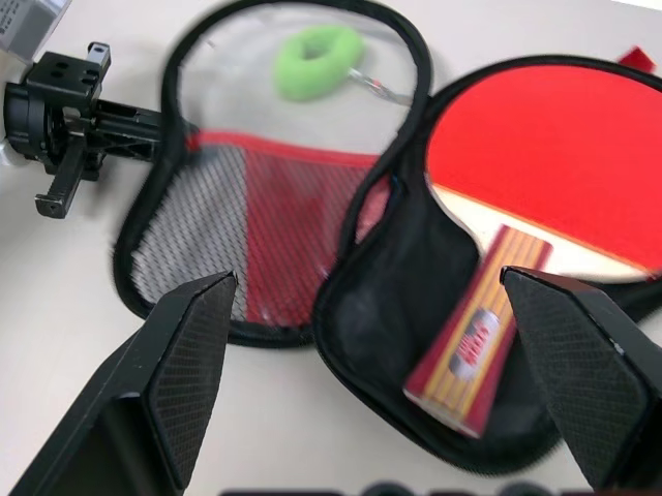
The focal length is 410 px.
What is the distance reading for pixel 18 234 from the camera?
10.14 inches

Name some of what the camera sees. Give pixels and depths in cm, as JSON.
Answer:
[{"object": "open case", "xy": [341, 259], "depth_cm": 22.3}, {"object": "table tennis paddle", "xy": [538, 196], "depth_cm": 23.4}]

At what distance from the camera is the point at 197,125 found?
0.978ft

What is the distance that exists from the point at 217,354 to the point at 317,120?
235mm

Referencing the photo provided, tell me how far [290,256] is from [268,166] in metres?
0.067

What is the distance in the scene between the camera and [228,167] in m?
0.260

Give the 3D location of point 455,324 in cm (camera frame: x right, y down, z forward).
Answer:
(6.2, 3.7, 19.4)

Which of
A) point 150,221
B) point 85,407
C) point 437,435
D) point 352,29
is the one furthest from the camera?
point 352,29

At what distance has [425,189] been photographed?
24.5cm

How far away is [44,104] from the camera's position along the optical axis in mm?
228

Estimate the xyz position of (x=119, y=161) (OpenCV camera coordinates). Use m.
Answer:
(-0.145, -0.061, 0.285)

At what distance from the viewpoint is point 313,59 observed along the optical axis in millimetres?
300

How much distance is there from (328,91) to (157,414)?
28.2 cm

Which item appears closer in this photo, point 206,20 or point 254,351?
point 254,351

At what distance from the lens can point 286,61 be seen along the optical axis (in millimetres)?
299

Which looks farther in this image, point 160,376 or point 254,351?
point 254,351

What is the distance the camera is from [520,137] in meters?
0.256
